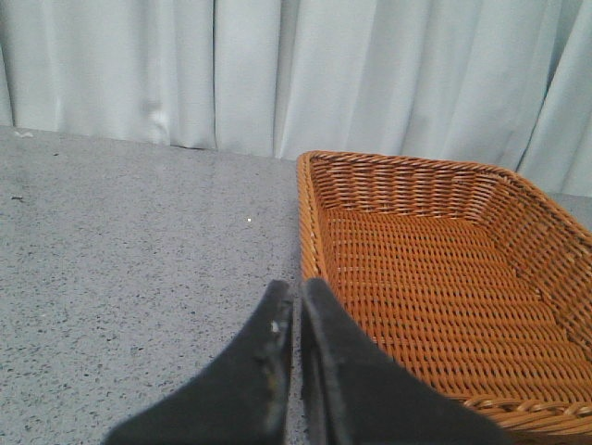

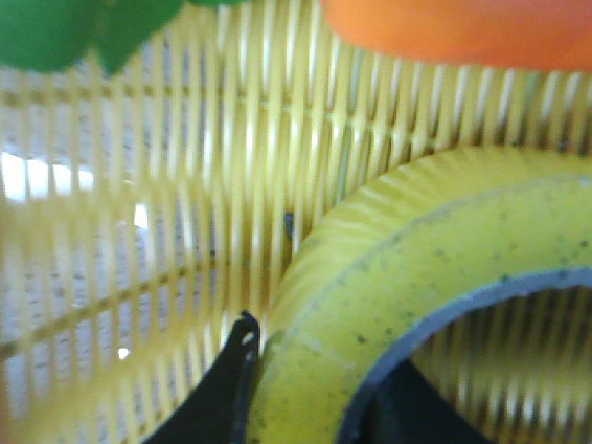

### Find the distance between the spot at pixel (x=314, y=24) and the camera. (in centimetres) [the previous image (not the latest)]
approximately 56.8 cm

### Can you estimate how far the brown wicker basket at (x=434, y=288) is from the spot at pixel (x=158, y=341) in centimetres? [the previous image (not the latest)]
approximately 22.2 cm

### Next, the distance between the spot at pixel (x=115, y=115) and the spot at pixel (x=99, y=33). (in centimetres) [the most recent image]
approximately 1.8 cm

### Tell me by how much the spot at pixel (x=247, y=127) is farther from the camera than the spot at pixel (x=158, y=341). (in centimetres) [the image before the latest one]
approximately 32.3 cm

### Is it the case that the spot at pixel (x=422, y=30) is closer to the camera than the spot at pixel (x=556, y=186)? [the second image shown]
no

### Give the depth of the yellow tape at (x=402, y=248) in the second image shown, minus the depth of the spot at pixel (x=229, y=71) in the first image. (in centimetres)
-51.7 cm

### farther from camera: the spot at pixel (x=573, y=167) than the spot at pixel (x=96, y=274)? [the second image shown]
no

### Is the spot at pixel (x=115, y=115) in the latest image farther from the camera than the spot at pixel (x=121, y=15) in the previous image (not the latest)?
no

